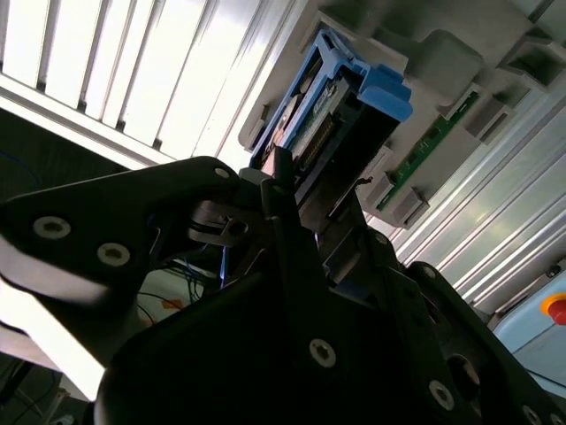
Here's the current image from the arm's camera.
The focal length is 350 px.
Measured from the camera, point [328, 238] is 5.5 inches away.
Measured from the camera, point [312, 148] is 5.7 inches away.
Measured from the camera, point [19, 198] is 2.8 inches away.
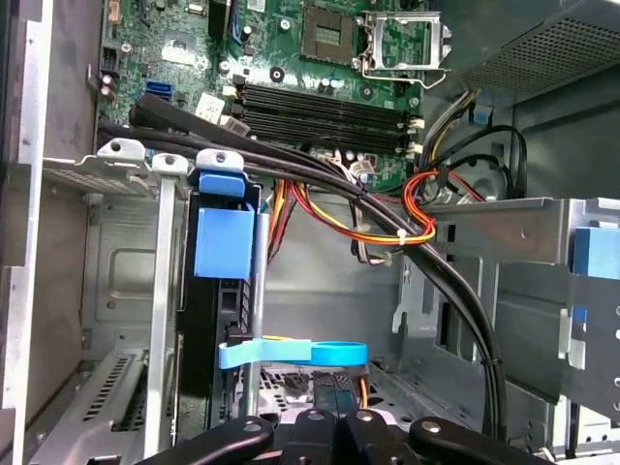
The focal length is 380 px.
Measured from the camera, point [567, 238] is 7.5 inches away.
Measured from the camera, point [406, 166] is 12.7 inches away.
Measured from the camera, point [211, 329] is 5.9 inches away.
